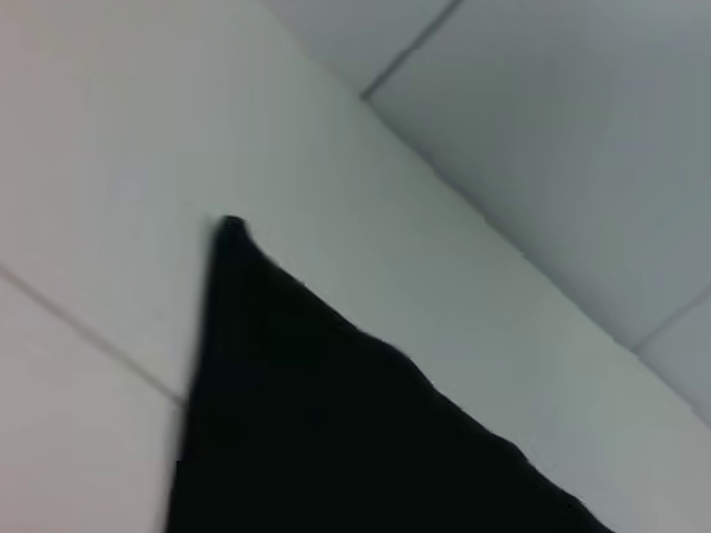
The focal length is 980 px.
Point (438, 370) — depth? about 520mm
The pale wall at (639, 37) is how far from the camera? about 834mm
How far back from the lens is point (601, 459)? about 629mm
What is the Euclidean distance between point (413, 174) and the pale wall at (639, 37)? about 231mm
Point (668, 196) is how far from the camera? about 894mm
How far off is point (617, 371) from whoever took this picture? about 855mm
